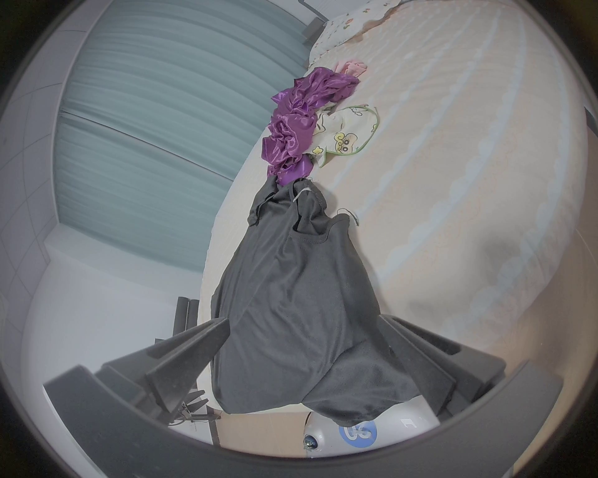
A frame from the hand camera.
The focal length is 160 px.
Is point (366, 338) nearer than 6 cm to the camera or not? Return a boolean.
False
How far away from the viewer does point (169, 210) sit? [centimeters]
About 157.7 cm
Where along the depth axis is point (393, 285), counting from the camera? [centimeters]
About 13.2 cm
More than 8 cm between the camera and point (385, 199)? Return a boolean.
True
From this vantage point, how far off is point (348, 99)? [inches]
About 11.4 in
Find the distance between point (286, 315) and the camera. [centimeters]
About 21.8 cm
